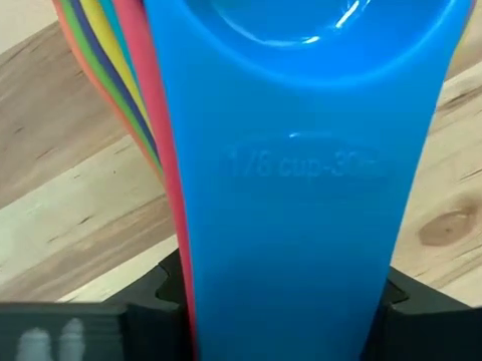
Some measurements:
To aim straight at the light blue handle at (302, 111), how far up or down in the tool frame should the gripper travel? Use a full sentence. To bring the jaws onto the light blue handle at (302, 111) vertically in the wrist view, the gripper should travel 0.048 m up.
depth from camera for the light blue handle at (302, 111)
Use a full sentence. The distance from the camera to the light blue handle at (302, 111) is 0.050 m.
